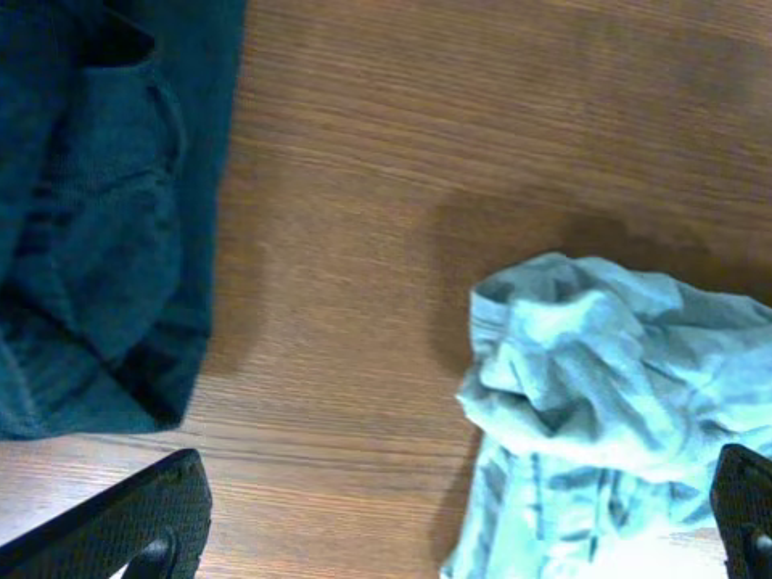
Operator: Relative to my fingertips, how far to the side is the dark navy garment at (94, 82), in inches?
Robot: Looks like 5.3 in left.
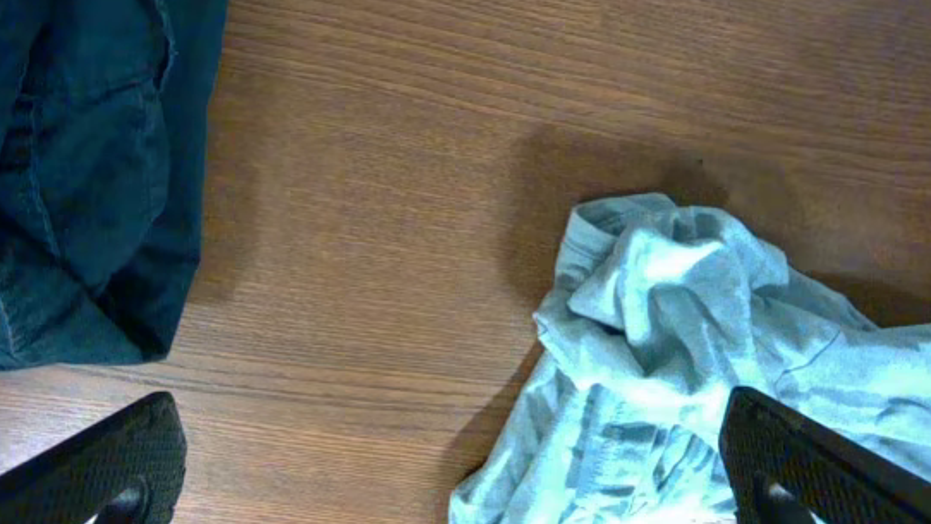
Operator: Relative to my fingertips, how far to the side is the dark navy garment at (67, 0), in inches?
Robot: Looks like 5.2 in left.
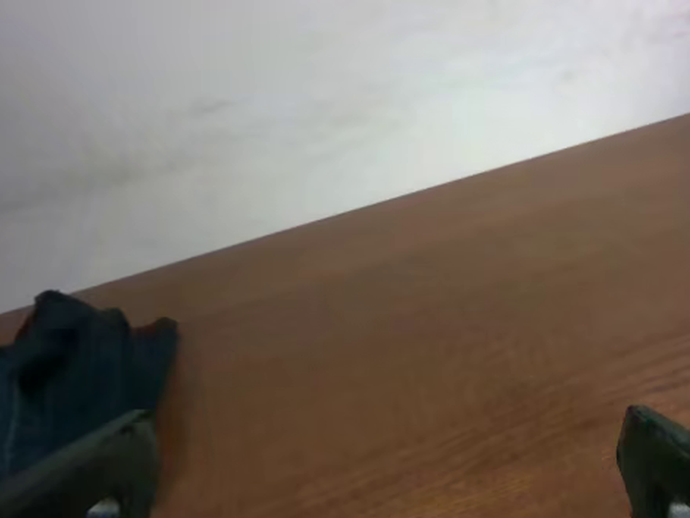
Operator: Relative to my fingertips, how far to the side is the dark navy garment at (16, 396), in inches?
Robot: Looks like 8.5 in left.
